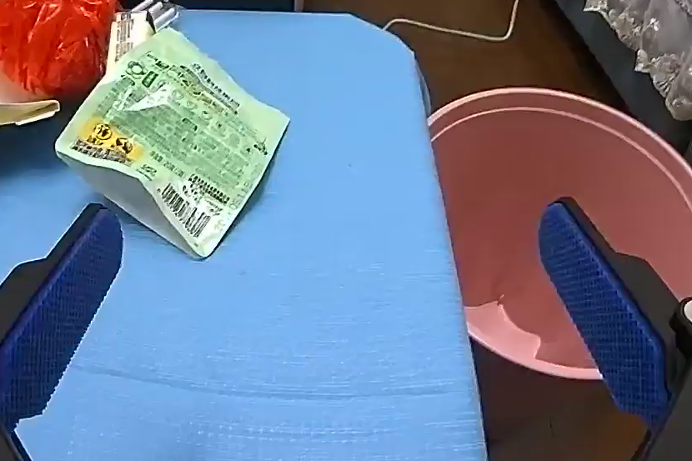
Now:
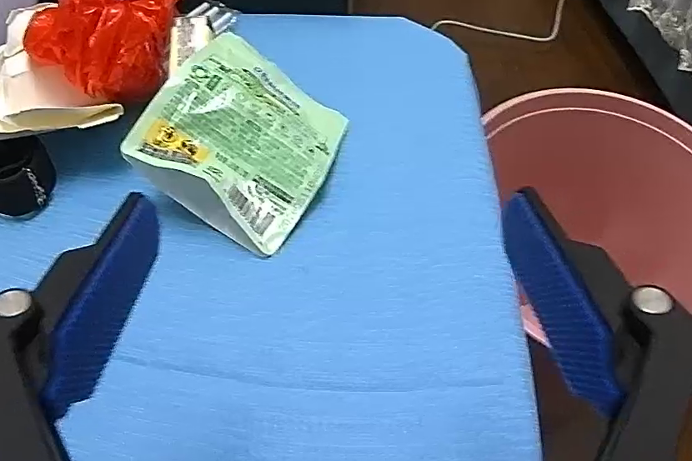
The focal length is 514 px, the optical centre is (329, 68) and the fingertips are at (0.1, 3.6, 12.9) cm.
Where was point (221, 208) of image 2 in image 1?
[155, 209]
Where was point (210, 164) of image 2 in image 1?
[145, 163]
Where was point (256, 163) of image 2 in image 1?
[192, 163]
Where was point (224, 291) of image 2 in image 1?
[162, 295]
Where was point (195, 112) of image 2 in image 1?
[130, 110]
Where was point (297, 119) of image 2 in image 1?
[235, 118]
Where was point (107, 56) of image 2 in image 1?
[46, 51]
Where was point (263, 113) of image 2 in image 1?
[199, 111]
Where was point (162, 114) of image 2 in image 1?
[96, 111]
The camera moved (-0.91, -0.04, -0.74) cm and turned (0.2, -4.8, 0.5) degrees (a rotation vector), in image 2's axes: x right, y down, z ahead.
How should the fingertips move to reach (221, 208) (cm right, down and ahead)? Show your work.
Match in image 1: (155, 209)
Lens distortion: too large to triangulate
Depth by eye: about 23.6 cm
Right of the camera: about -5.2 cm
Down from the camera: about 6.7 cm
From the fingertips = (right, down, depth) - fingertips = (-5.2, 6.7, 23.6) - (0.1, 3.6, 12.9) = (-5.3, 3.1, 10.7) cm
Between the fingers? no
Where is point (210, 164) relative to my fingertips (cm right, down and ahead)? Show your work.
Match in image 1: (145, 163)
Lens distortion: too large to triangulate
Depth by eye: about 25.0 cm
Right of the camera: about -6.0 cm
Down from the camera: about 4.8 cm
From the fingertips = (right, down, depth) - fingertips = (-6.0, 4.8, 25.0) - (0.1, 3.6, 12.9) = (-6.1, 1.2, 12.1) cm
Between the fingers? no
